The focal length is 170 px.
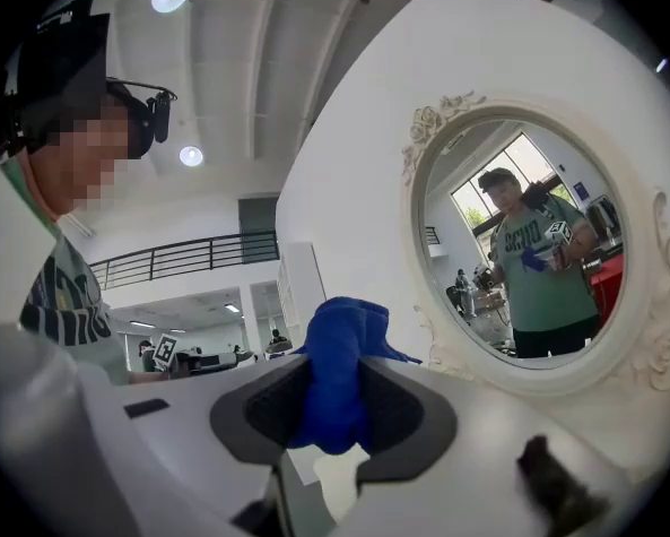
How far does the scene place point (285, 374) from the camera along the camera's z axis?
0.246ft

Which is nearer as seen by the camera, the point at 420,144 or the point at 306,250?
the point at 420,144

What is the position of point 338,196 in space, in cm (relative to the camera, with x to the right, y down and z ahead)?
(1.9, -40.8, 91.9)

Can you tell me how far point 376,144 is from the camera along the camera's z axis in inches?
22.14

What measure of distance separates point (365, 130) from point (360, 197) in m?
0.291

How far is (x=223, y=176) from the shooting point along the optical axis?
425.2 cm

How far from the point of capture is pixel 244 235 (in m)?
3.844

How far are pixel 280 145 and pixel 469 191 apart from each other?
5.854m

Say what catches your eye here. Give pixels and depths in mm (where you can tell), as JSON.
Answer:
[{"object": "bunched blue cloth", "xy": [337, 372], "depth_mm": 93}, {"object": "oval mirror", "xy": [522, 249]}]

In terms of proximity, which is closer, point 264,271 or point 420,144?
point 420,144

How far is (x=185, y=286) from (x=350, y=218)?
380.2cm

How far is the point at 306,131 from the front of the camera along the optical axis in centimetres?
422.7

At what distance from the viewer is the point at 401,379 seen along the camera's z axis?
69mm

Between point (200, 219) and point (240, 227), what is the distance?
1.104 meters

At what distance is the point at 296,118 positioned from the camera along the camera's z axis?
383.0 centimetres

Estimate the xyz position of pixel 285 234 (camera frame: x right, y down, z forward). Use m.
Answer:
(-0.812, -0.558, 2.699)

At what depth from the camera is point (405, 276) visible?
56.7 centimetres

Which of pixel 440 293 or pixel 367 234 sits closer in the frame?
pixel 440 293
